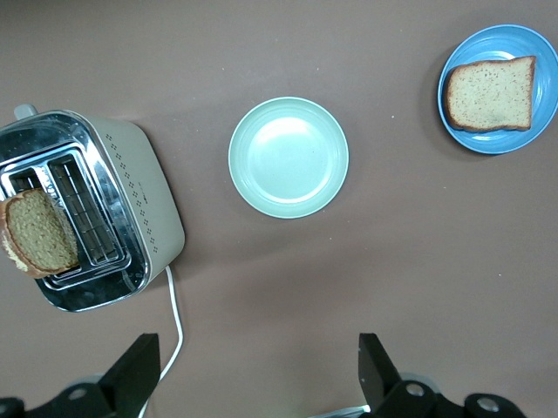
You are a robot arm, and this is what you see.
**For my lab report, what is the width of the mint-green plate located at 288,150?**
roughly 19.9 cm

